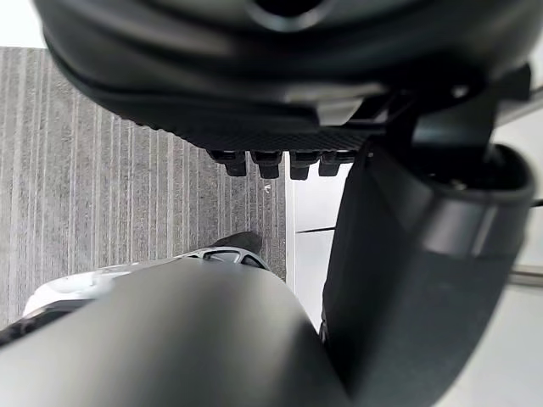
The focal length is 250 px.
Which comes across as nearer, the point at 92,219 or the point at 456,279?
the point at 456,279

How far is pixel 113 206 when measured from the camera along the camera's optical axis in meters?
0.560

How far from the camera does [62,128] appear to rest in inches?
21.83

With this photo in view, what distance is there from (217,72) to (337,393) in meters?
0.076

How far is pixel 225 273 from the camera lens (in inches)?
3.47

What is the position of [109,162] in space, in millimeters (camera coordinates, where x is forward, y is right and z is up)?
(567, -390, 120)

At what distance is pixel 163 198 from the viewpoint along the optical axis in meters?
0.581

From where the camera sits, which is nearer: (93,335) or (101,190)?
(93,335)

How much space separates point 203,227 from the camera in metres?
0.591

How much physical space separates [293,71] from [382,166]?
0.078ft

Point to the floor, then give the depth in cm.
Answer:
(128, 170), 57.3 cm

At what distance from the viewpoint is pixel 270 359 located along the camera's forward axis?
6.2 centimetres

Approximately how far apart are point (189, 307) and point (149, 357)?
0.053 feet

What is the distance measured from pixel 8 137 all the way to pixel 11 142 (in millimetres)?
12

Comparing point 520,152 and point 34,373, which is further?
point 520,152

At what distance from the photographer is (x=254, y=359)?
2.40 inches

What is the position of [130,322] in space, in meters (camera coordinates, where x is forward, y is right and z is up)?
(0.066, -0.040, -0.028)

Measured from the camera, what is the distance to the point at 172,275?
0.278 ft
